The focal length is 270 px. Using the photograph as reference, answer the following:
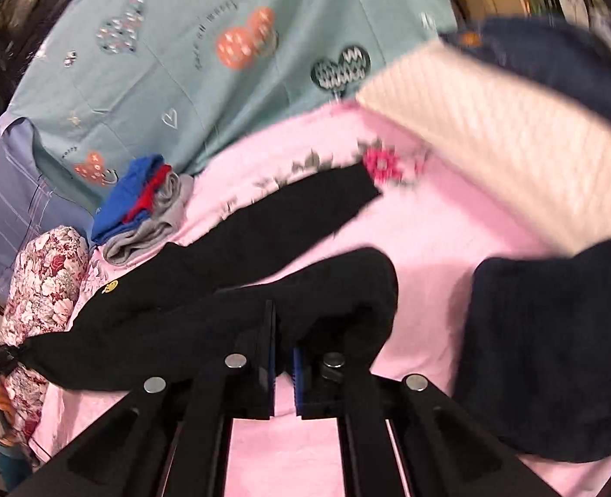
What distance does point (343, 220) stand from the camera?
34.8 cm

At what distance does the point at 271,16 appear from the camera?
391 millimetres

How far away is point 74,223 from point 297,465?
0.971 meters

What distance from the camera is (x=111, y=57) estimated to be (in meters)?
0.386

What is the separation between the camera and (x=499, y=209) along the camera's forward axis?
263mm

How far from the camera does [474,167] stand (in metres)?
0.262

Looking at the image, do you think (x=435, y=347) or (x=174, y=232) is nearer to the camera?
(x=435, y=347)

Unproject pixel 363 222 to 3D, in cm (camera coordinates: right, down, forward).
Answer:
(7.5, -3.3, 33.6)

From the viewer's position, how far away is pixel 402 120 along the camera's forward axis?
0.364m

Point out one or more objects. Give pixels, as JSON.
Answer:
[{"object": "dark navy garment", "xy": [550, 349]}]

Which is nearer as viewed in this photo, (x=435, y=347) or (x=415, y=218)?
(x=435, y=347)

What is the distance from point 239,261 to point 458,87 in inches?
15.40

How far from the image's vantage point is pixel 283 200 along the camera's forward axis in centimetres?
40.6

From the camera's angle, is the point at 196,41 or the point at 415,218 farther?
the point at 196,41

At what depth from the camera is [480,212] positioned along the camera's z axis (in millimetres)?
274

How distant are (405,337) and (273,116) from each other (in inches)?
21.42

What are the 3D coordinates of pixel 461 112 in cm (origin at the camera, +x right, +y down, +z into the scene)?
(19.9, -16.6, 26.4)

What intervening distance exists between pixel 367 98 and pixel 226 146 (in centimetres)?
35.2
